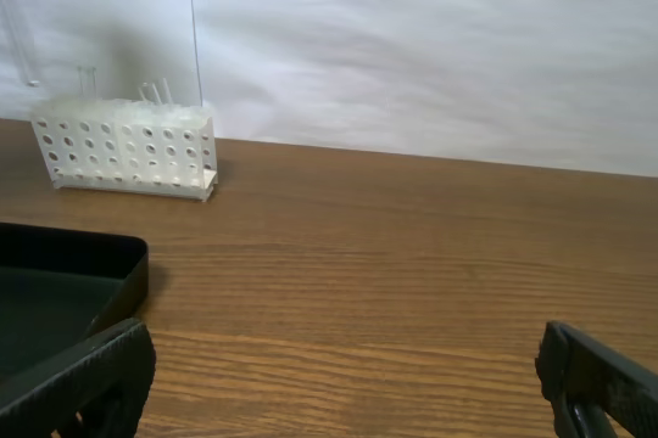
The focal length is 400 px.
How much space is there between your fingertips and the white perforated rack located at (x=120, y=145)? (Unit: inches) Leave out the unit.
16.8
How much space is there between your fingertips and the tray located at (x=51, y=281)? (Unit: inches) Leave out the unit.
13.4
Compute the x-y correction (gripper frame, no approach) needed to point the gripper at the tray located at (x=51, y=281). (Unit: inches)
left 9.9 / down 5.0
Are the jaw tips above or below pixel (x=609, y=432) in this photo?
above
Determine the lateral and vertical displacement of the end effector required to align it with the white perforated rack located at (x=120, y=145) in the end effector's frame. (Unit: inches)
left 9.9 / down 2.2
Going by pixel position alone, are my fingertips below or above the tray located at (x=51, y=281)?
below
